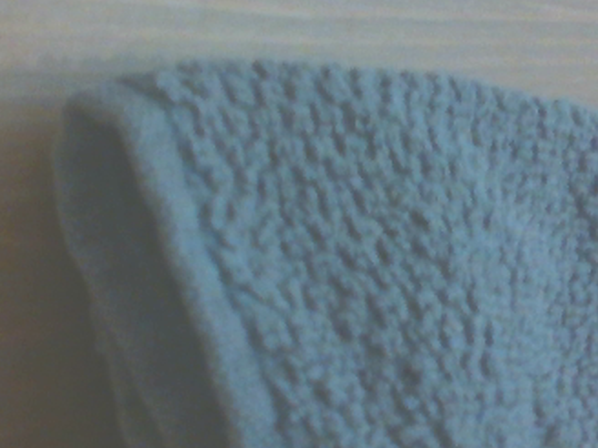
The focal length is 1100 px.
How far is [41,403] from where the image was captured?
134mm

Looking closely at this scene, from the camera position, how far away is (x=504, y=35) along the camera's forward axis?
0.208m

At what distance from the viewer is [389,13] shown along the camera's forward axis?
18.7cm

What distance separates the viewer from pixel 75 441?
0.449ft

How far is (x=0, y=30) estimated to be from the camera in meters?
0.133

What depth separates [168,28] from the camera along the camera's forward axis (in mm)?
152

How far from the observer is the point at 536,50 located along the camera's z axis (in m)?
0.216

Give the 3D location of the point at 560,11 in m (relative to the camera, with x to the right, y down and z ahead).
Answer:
(0.051, -0.042, 0.223)

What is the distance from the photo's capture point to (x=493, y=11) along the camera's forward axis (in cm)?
20.7

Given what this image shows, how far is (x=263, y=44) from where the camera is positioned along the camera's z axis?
16.5 cm
